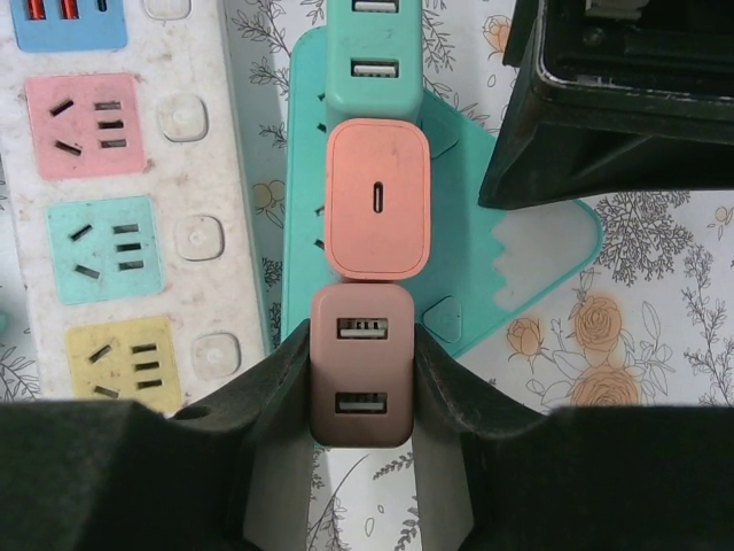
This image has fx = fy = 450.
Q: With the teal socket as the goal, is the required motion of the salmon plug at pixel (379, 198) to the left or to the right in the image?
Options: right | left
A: left
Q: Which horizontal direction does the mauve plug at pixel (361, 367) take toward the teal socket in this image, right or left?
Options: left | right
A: left
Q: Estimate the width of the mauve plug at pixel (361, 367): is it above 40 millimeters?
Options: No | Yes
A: No
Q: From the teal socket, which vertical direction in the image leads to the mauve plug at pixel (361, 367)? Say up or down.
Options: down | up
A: down
